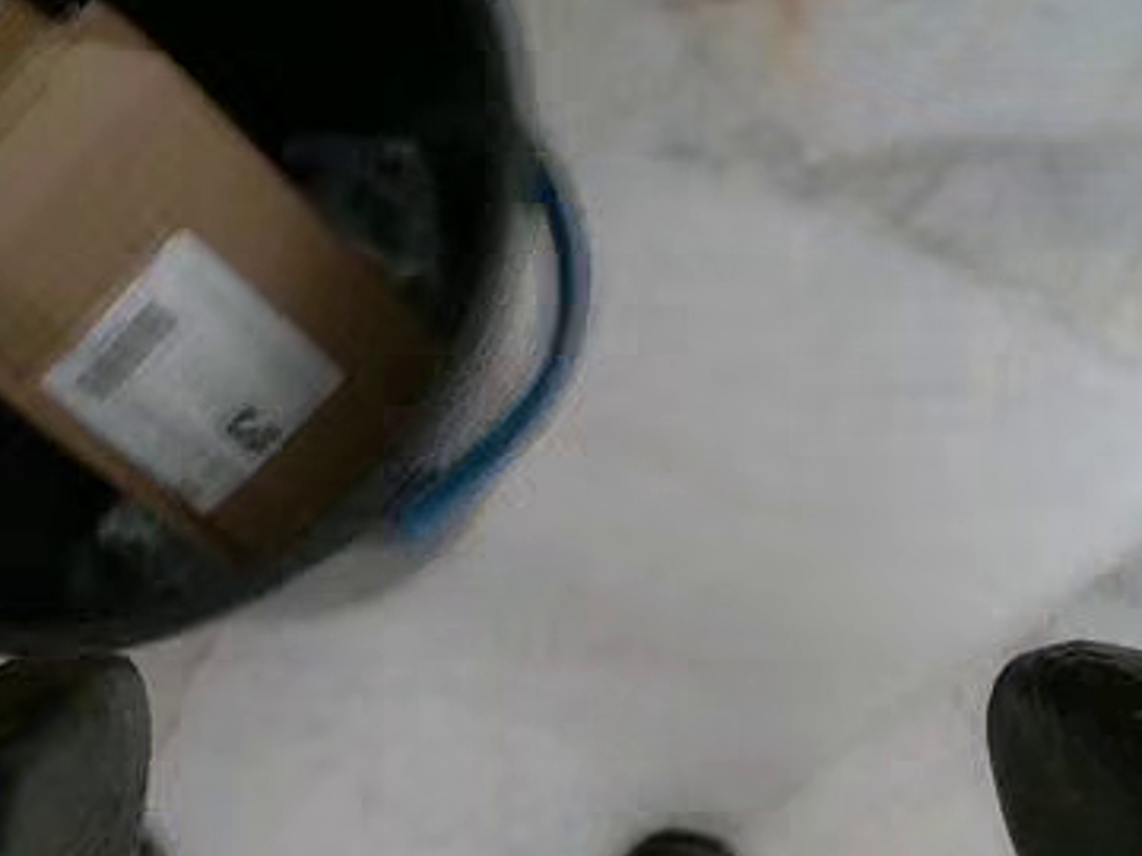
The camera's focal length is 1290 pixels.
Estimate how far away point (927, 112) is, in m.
0.60
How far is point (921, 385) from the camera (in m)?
0.60
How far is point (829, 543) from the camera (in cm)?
60.0
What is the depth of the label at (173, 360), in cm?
55.6
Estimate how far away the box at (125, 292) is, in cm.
52.9
